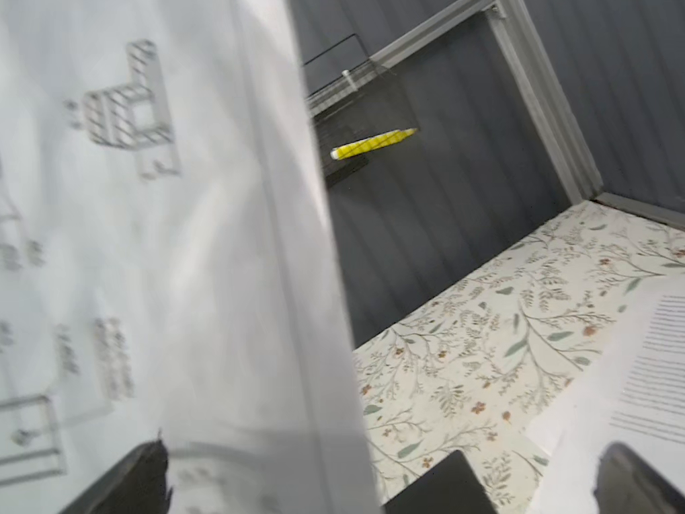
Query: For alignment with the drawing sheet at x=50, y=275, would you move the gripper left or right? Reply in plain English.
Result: Left for the drawing sheet at x=50, y=275.
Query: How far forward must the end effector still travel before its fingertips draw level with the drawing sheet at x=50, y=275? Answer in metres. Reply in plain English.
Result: I'd say 0.028 m.
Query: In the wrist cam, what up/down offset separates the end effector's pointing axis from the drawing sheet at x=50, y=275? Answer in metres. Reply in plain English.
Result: 0.027 m up in the wrist view.
